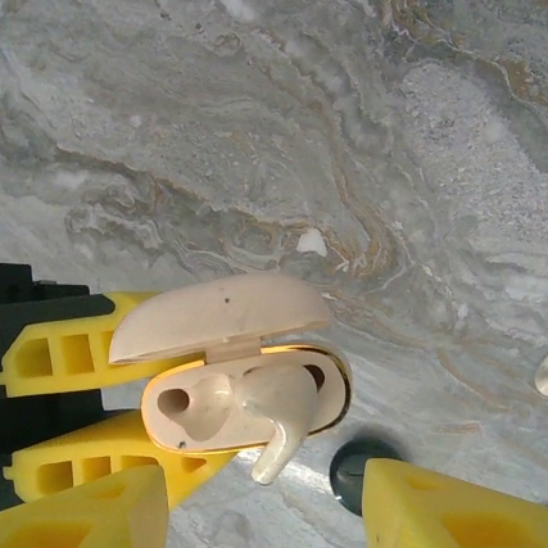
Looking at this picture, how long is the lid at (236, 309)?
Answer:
Estimated 4.9 centimetres.
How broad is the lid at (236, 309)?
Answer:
I'd say 1.6 centimetres.
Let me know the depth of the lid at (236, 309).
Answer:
Roughly 10.9 centimetres from the viewpoint.
